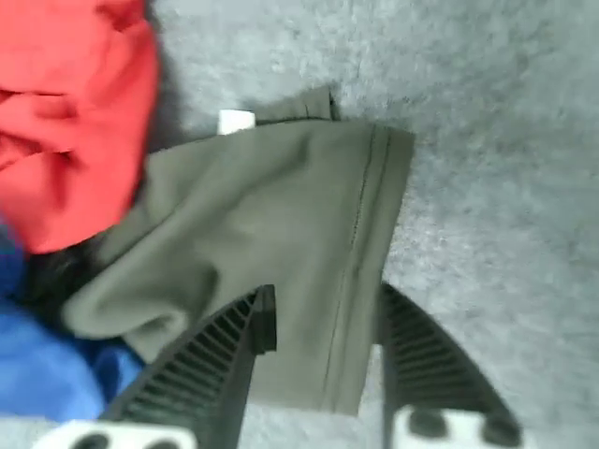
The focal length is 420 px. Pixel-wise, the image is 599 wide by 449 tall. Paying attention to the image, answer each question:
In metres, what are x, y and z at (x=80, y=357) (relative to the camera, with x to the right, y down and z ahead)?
(-0.098, 0.060, 0.192)

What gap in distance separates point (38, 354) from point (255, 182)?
0.121 m

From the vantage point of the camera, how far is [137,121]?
7.30 inches

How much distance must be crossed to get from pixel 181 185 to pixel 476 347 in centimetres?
15.9

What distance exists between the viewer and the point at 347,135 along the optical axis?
0.189m

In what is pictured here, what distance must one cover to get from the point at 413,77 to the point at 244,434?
0.662 ft

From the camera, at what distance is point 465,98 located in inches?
7.46

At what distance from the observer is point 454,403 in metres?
0.082

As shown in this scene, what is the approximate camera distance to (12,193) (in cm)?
17.6

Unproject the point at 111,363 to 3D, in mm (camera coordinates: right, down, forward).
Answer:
(-93, 69, 212)

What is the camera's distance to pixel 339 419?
8.68 inches

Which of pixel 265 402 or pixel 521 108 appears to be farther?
pixel 265 402

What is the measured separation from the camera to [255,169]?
0.608ft

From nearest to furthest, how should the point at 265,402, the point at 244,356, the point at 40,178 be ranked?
the point at 244,356 < the point at 40,178 < the point at 265,402

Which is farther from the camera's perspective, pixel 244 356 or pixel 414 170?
pixel 414 170

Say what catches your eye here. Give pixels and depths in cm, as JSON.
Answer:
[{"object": "blue shirt", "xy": [38, 375], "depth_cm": 19.6}, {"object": "olive shirt", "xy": [270, 215], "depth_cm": 19.5}, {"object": "small white tag", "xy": [235, 121], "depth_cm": 19.2}, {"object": "crumpled red shirt", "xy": [76, 103], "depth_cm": 18.1}]

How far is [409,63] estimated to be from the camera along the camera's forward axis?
0.625 feet

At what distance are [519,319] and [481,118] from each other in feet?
0.314
